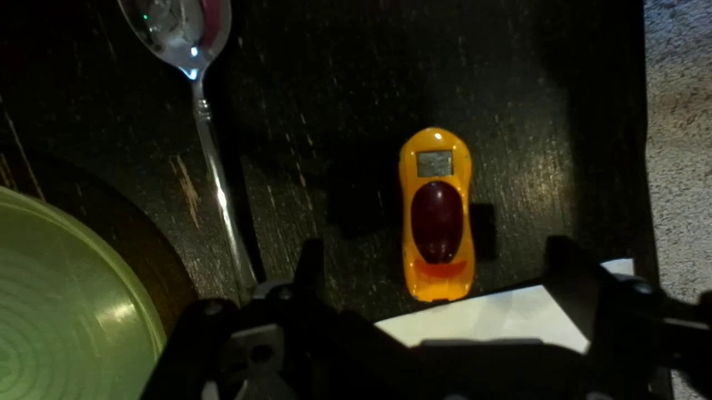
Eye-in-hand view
If I'm looking through this camera, how far away is the spoon at 211,150, in cm?
about 17.2 cm
What's the length of the vector from the dark table at 334,100 to the green plate at 62,311, in cm?
about 15.9 cm
Check if the spot at pixel 381,358 is closer to camera than the spot at pixel 513,332. Return a boolean.
true
